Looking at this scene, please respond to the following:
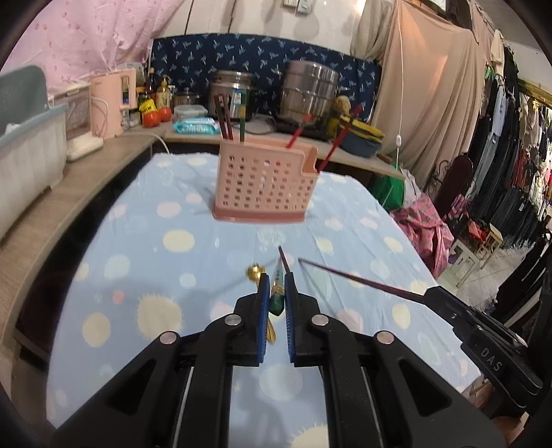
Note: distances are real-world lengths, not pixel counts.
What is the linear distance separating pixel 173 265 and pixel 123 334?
129mm

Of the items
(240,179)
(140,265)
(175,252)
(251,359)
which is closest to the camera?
(251,359)

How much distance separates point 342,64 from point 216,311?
1.416 m

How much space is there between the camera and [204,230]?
1.151ft

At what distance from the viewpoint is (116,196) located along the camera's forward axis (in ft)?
1.284

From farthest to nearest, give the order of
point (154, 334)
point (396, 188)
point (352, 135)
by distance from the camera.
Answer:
point (396, 188)
point (352, 135)
point (154, 334)

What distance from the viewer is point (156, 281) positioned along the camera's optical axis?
9.86 inches

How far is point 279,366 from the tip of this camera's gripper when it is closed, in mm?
148

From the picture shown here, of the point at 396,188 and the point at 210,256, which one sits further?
the point at 396,188

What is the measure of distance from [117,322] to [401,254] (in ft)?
1.760

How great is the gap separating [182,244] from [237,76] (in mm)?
887

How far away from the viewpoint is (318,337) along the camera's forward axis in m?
0.070

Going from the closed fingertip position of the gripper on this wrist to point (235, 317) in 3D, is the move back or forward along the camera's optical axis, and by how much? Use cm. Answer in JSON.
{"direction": "back", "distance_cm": 5.4}

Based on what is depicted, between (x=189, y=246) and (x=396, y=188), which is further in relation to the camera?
(x=396, y=188)

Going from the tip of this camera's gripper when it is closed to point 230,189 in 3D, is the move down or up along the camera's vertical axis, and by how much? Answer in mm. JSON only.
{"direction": "up", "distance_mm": 93}

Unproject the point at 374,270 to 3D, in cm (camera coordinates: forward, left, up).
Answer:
(36.0, -18.3, -8.7)

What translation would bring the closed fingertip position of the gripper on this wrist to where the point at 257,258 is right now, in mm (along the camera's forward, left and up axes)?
(198, 30, -20)

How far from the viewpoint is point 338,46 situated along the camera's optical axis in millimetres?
1001

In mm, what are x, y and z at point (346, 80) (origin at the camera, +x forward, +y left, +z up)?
(1054, -439, 892)

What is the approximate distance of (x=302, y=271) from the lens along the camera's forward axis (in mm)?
328

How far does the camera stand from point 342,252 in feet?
1.253

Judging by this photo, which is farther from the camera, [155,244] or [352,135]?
[352,135]

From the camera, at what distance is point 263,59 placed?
0.959 meters

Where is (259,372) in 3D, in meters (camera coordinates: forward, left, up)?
(0.193, 0.019, -0.165)

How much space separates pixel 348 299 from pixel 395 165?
3.134ft

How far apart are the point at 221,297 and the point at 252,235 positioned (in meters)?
0.134

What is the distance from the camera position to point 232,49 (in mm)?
899
